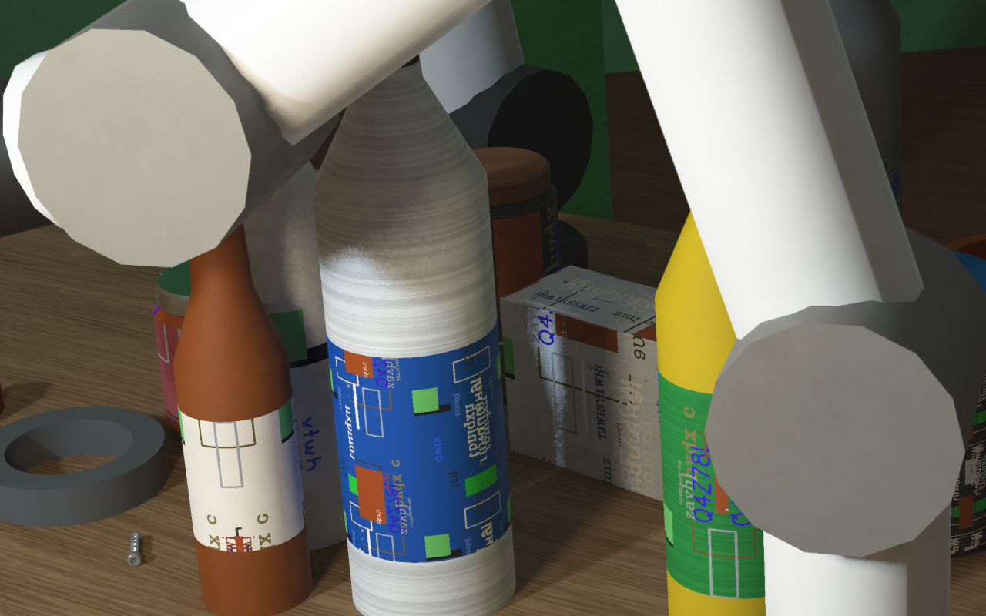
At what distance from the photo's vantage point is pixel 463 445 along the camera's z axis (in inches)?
48.64

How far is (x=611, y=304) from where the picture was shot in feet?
4.602

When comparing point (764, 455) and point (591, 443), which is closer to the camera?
point (764, 455)

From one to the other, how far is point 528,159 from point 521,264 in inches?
2.72

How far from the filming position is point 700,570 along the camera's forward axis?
119.9cm

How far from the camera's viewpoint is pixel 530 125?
160.8 centimetres

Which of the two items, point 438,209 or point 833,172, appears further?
point 438,209

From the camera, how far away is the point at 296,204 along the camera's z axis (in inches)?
50.97

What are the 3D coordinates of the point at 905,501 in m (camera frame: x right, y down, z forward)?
(0.170, 0.080, 1.007)

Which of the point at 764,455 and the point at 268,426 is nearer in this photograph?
the point at 764,455

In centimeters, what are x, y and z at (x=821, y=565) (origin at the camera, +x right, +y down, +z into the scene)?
(14.1, 11.1, 104.9)

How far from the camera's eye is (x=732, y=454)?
1.021 meters

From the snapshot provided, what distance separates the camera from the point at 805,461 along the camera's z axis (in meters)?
1.013

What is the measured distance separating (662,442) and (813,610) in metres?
0.163

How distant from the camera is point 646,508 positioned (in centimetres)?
138.0

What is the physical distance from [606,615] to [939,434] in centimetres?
32.4
